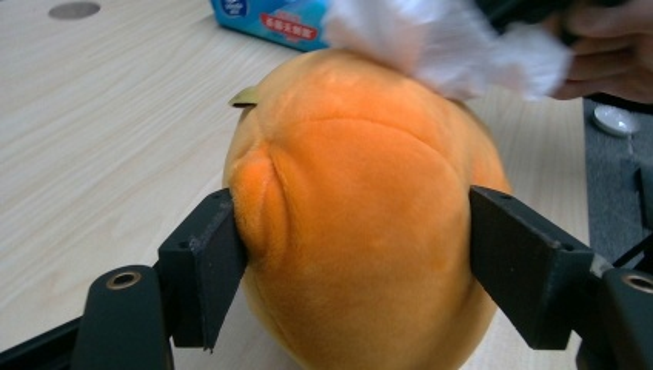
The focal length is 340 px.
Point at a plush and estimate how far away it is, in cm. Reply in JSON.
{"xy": [362, 216], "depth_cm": 7.9}
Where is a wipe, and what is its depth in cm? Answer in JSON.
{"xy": [439, 42], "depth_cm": 10.3}
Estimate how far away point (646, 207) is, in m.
1.023
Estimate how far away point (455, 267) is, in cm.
8.6
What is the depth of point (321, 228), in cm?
7.9
